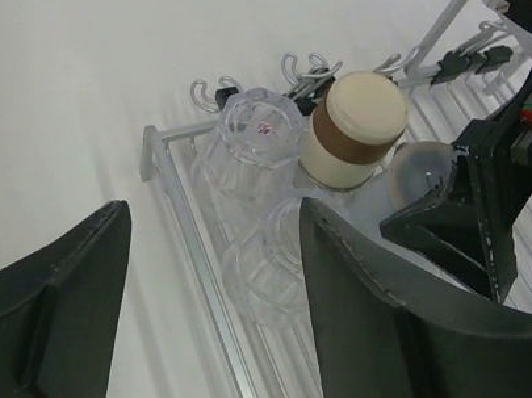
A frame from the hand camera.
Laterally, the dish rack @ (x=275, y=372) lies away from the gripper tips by 0.050 m right.
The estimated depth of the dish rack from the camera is 0.408 m.
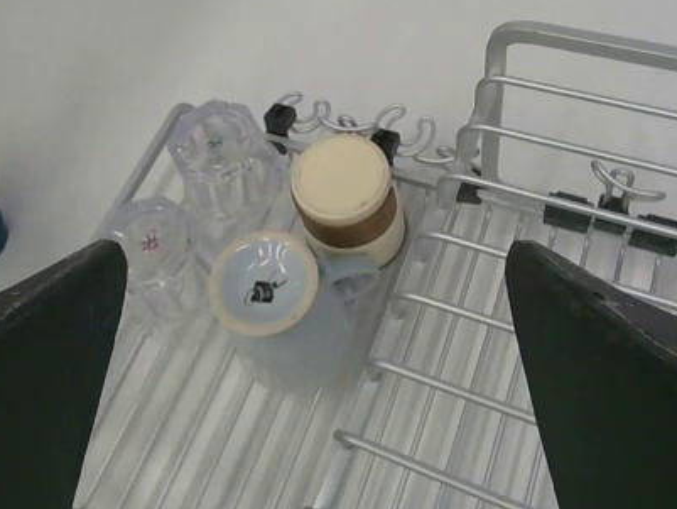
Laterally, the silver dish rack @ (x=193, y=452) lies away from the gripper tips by 0.095 m left.
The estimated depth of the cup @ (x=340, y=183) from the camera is 0.424 m.
